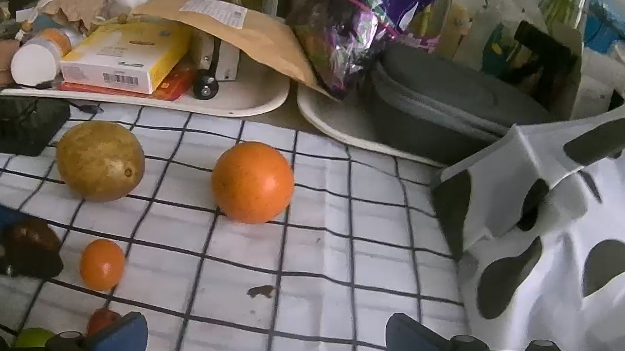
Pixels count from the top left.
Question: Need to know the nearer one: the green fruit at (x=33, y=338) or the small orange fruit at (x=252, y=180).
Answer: green fruit

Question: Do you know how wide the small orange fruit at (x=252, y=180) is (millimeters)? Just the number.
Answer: 51

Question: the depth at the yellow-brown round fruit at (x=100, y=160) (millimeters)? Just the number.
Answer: 203

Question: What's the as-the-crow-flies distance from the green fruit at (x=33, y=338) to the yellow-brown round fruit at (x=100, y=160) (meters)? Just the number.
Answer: 0.112

